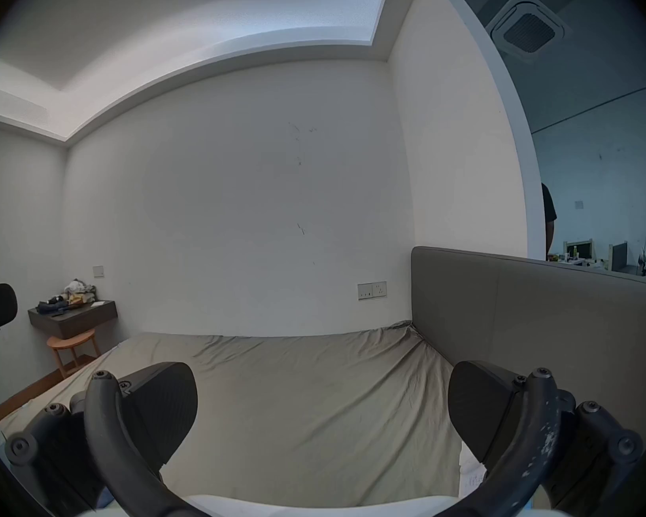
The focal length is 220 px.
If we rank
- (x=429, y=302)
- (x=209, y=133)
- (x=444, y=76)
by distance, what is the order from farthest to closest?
(x=209, y=133) → (x=429, y=302) → (x=444, y=76)

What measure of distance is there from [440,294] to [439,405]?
0.491 meters

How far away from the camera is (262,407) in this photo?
27.62 inches

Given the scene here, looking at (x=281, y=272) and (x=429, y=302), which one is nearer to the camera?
(x=429, y=302)

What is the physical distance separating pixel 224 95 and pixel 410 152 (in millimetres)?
1307

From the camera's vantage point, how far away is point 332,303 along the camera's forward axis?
1329mm

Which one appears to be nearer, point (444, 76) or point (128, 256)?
point (444, 76)

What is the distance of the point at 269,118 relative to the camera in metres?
1.215

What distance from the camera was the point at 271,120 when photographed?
121.7 cm

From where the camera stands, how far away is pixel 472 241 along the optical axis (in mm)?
754

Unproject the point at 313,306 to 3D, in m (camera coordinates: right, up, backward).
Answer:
(-0.056, -0.287, -1.329)

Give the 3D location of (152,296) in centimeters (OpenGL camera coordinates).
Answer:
(-123.2, -28.1, -130.8)

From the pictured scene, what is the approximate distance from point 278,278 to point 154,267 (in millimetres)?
922

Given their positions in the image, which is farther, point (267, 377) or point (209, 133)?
point (209, 133)

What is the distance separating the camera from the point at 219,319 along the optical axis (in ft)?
4.361

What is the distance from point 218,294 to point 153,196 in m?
0.851

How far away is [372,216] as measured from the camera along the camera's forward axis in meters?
1.283

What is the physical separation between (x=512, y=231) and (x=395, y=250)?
0.787 m

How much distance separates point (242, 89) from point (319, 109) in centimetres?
56.9

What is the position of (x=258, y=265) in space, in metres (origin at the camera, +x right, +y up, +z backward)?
(-0.382, -0.041, -1.302)

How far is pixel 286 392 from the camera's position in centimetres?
79.6

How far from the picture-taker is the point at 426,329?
1.084m

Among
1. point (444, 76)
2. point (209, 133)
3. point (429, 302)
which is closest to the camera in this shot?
point (444, 76)
